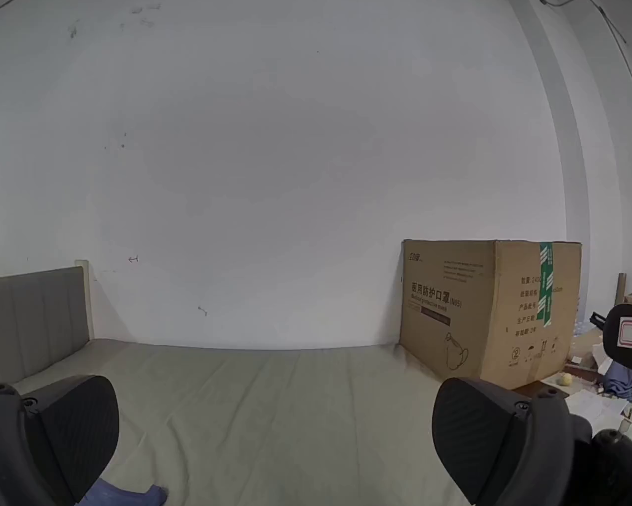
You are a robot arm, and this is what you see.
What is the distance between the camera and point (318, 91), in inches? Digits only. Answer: 48.4
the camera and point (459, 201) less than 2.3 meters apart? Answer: Yes.
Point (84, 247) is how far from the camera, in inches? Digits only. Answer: 41.6
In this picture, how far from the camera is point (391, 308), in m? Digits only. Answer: 1.323
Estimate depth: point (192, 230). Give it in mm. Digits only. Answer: 1156
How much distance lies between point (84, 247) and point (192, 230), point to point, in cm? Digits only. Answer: 58.4
